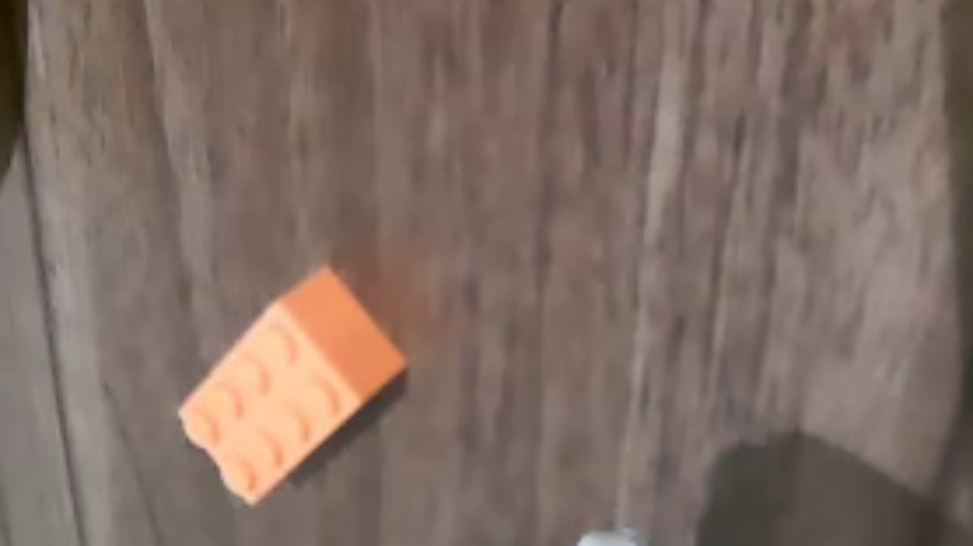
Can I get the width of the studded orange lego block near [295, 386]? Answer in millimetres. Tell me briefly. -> The real width of the studded orange lego block near [295, 386] is roughly 17 millimetres.
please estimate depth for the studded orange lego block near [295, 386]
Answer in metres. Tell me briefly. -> In camera coordinates, the studded orange lego block near [295, 386] has a depth of 0.145 metres.
